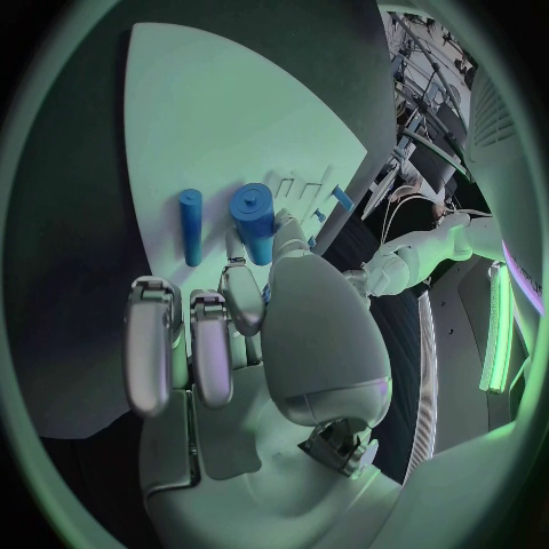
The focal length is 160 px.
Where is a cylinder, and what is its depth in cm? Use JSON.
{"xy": [191, 199], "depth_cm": 7.9}
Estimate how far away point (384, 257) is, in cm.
33.3
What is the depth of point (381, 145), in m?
0.30
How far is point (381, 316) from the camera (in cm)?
139.1
